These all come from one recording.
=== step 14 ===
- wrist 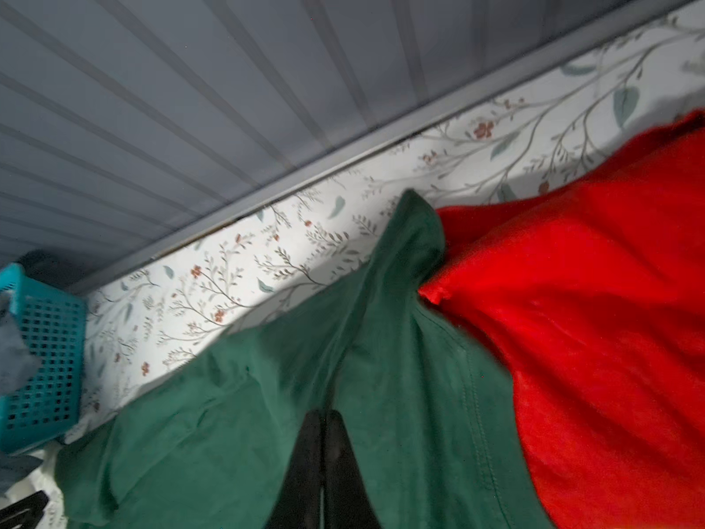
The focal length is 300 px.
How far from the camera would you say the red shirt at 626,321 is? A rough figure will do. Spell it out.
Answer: Seven inches.
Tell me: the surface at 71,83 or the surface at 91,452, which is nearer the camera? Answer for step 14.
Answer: The surface at 71,83.
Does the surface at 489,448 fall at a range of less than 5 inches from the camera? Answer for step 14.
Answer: No.
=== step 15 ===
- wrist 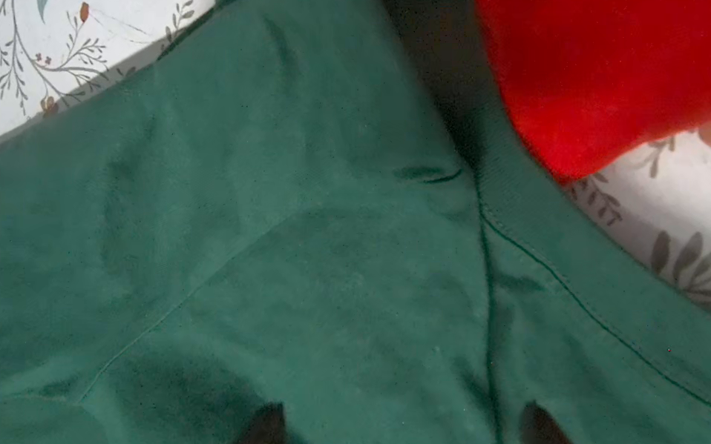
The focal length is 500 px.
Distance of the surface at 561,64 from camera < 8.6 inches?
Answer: Yes.
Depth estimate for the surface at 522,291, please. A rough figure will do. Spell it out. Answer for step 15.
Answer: Seven inches.
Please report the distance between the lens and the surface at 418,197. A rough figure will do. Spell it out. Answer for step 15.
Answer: Six inches.
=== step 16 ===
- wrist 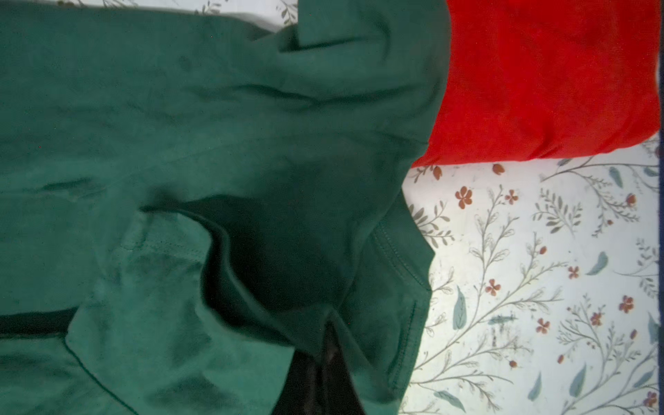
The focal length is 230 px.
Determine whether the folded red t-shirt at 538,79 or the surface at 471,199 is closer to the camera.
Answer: The folded red t-shirt at 538,79.
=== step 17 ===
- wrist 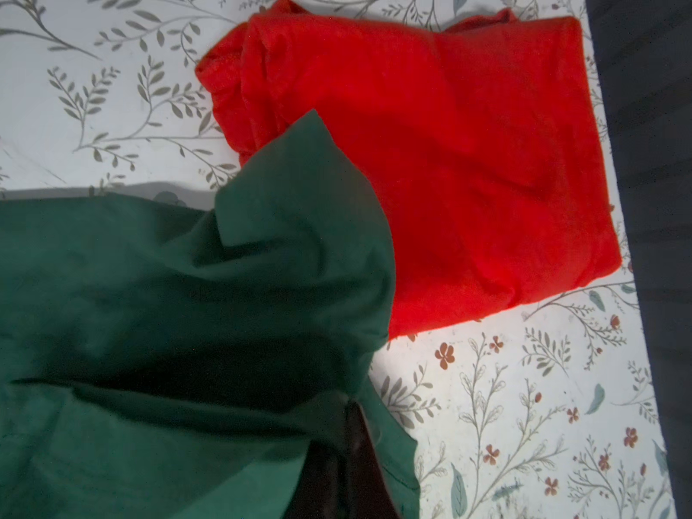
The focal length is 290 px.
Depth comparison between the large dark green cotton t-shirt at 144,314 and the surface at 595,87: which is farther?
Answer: The surface at 595,87.
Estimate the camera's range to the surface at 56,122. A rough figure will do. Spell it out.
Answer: Six inches.
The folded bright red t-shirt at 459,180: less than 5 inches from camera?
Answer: No.
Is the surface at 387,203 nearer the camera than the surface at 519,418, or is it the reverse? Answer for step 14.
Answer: The surface at 519,418.
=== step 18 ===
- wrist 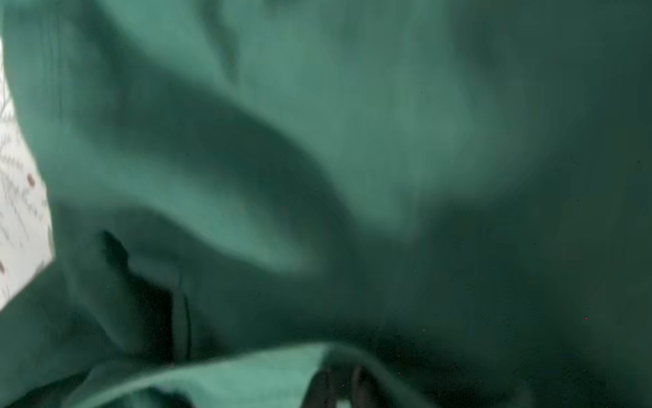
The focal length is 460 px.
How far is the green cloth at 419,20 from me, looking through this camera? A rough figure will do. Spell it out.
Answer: Three inches.
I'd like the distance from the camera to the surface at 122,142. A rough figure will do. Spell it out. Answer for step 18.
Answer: Five inches.
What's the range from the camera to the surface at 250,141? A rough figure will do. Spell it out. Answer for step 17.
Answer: Seven inches.
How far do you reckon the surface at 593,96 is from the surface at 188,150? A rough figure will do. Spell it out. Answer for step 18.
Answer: Three inches.
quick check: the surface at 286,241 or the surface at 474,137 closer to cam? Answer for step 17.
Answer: The surface at 286,241.
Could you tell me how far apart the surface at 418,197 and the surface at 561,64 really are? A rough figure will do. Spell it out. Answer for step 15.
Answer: Two inches.
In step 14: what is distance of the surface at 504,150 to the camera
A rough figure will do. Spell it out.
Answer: Eleven inches.
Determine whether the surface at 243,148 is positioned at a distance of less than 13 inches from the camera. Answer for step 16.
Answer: Yes.
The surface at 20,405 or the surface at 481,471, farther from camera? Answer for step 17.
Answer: The surface at 481,471.
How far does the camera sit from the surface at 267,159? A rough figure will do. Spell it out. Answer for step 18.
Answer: Four inches.
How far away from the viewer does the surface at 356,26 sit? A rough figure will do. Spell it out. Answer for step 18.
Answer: Three inches.
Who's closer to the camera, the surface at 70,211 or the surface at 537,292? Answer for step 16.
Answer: The surface at 70,211.
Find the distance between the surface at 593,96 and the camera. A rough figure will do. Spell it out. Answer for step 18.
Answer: Three inches.
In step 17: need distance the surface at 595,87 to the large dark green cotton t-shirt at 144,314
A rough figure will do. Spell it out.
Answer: Sixteen inches.
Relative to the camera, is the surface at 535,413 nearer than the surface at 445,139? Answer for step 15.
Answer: Yes.
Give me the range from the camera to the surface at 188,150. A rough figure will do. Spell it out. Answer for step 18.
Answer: Four inches.
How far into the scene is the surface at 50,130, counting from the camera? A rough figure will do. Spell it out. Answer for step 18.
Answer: Five inches.
